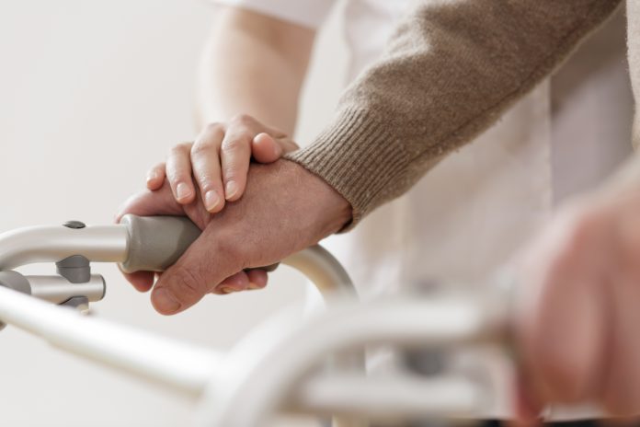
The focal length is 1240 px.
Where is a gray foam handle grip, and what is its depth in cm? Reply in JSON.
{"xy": [159, 242], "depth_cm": 90.2}
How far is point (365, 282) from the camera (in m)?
1.262
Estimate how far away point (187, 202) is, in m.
0.927
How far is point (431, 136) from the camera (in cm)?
98.4
